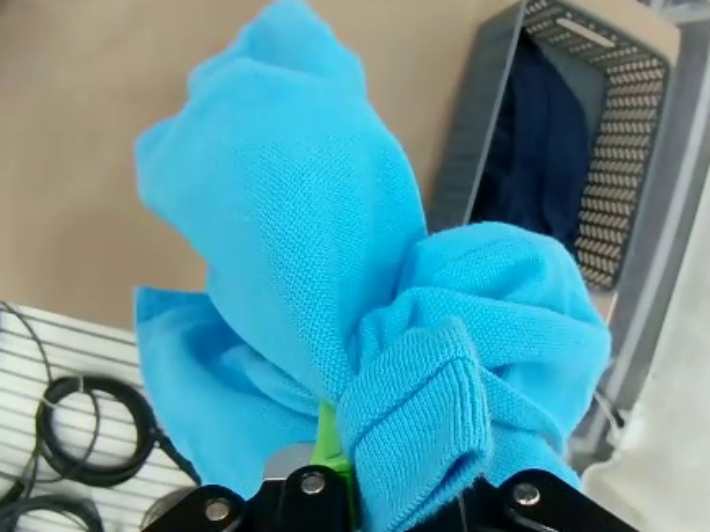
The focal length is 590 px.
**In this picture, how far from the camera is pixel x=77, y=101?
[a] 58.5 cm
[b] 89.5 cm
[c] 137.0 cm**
[a]

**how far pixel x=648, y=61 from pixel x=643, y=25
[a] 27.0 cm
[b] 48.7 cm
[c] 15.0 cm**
[c]

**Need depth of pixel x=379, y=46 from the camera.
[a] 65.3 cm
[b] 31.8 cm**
[a]

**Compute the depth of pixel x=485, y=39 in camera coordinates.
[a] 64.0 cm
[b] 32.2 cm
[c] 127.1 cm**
[a]

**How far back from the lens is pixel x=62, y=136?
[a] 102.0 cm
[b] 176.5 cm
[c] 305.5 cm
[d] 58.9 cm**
[d]

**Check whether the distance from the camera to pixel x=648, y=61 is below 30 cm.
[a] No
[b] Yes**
[a]

